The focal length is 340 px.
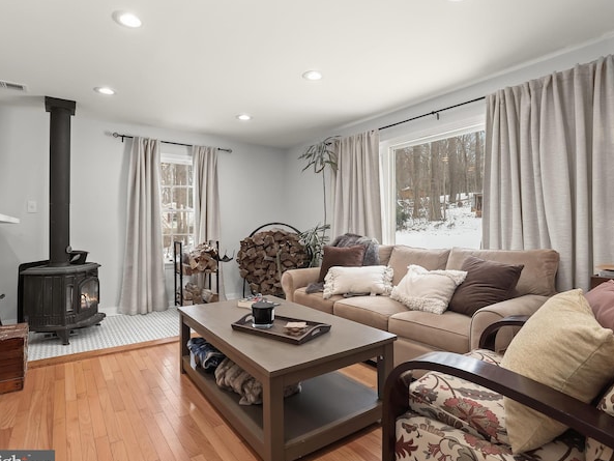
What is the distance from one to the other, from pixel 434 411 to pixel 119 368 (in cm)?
237

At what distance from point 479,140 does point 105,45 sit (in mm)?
3141

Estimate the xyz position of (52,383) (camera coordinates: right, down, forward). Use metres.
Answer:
(-1.74, 1.04, 2.34)

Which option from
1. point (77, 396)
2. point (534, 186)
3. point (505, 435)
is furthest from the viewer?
point (534, 186)

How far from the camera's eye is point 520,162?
8.91 ft

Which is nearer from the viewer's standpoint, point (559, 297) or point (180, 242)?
point (559, 297)

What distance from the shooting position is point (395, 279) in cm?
314

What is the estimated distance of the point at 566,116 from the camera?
2.48 metres

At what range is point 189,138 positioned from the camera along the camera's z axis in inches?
186

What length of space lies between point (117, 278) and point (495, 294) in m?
4.07

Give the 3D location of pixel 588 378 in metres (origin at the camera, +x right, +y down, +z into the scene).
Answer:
(0.74, 0.39, 0.91)

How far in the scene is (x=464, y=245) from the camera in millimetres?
3317

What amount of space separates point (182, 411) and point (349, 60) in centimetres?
267

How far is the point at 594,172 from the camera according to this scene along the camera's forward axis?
2.31m

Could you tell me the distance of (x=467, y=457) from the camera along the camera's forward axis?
3.42 ft

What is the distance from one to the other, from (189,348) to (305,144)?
3.60 meters

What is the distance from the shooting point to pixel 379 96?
3435mm

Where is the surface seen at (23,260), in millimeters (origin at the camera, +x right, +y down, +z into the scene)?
(-3043, 322, 3676)

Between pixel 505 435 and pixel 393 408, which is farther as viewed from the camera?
pixel 393 408

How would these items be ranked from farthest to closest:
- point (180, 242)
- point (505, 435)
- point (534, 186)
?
point (180, 242), point (534, 186), point (505, 435)

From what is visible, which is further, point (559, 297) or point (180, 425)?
point (180, 425)

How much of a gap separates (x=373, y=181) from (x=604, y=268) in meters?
2.28

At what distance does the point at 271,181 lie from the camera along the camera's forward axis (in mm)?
5546
